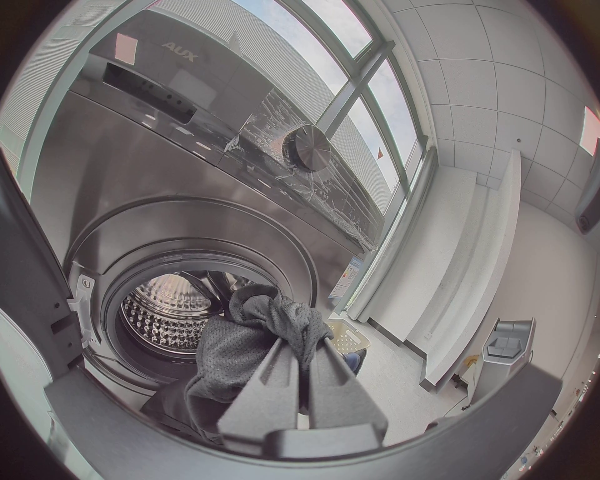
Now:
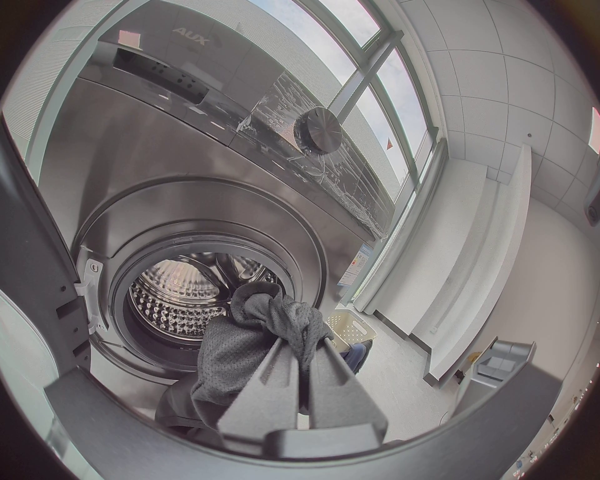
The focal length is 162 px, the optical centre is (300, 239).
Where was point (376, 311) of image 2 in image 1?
[370, 319]
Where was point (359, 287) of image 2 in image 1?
[352, 295]
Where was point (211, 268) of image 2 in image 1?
[202, 280]
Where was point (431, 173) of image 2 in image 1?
[421, 181]
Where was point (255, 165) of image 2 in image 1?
[243, 185]
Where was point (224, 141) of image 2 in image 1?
[212, 160]
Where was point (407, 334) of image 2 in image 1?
[401, 340]
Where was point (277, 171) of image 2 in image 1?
[265, 190]
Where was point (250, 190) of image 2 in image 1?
[239, 209]
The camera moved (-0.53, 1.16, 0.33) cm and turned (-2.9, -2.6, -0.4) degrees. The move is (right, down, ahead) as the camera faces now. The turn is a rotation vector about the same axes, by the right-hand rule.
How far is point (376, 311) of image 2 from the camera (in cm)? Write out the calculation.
Match in image 1: (370, 319)
Lens distortion: too large to triangulate
Estimated depth ≈ 214.6 cm
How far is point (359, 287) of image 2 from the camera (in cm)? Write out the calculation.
Match in image 1: (352, 295)
Lens distortion: small
Corrected for the turn = (352, 295) rotated by (2.9, 2.6, 0.4) degrees = (359, 287)
Parallax in x = 359 − 359 = 0 px, too small to triangulate
Estimated depth ≈ 201.1 cm
